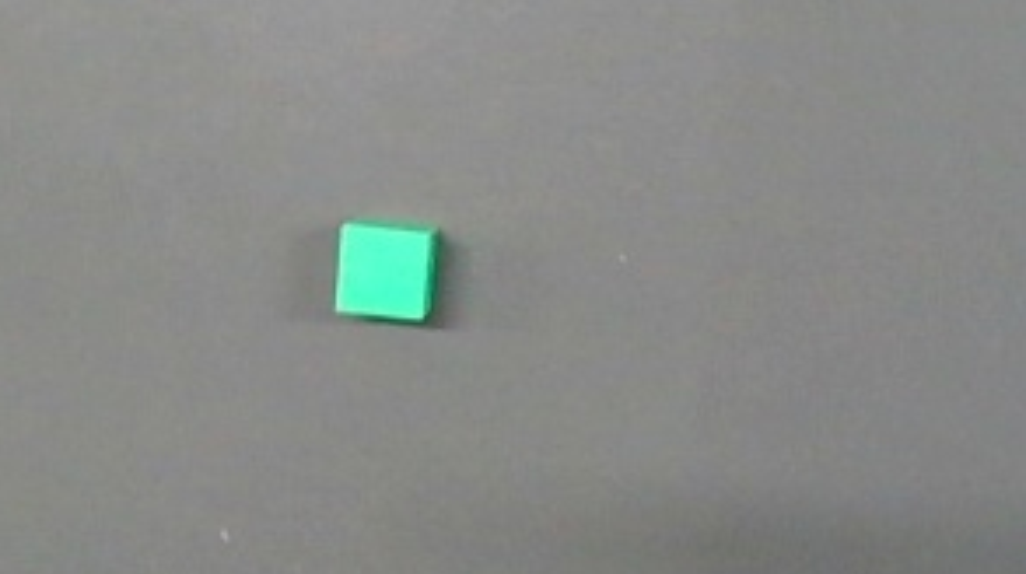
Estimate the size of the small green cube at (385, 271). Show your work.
True size ≈ 4.0 cm
Edges: (337, 271), (435, 271)
Size in pixels = 435 - 337 = 98 px
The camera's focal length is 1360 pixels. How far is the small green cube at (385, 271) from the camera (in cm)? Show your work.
Depth = focal length * true size / size in pixels = 1360 * 4.0 / 98 = 55.5 cm
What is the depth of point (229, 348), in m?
0.582
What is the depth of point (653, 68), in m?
0.554
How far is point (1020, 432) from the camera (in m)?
0.584
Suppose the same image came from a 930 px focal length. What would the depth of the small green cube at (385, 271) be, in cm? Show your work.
Depth = focal length * true size / size in pixels = 930 * 4.0 / 98 = 38.0 cm
